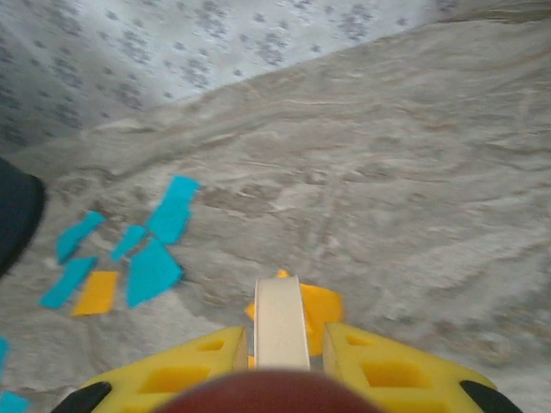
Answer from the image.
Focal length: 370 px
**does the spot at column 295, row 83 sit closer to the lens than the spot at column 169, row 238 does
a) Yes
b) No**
b

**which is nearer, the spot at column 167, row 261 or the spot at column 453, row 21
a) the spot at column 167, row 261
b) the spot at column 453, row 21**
a

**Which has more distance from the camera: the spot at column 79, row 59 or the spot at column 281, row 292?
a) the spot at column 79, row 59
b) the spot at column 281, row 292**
a

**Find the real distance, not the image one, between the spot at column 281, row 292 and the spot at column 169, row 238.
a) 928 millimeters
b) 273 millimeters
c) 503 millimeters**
b

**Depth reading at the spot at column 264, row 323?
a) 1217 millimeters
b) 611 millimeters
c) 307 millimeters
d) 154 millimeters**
d

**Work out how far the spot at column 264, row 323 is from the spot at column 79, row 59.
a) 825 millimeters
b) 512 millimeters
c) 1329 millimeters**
b

